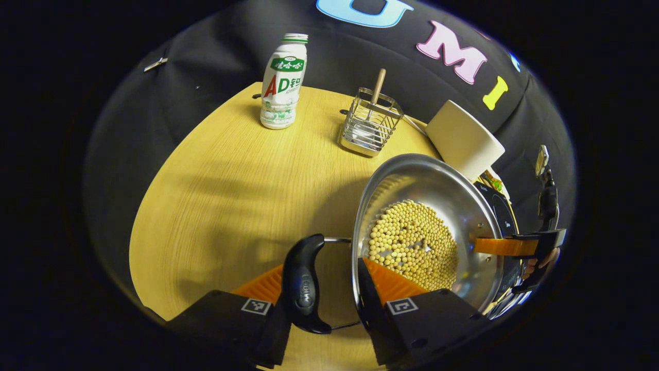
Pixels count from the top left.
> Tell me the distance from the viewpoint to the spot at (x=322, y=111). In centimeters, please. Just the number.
33.8
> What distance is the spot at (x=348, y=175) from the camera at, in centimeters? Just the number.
23.6
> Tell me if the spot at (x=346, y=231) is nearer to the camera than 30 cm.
yes
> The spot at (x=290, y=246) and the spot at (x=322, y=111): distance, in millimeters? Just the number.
325
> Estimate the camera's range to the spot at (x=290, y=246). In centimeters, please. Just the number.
15.3
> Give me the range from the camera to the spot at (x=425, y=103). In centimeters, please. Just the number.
48.2
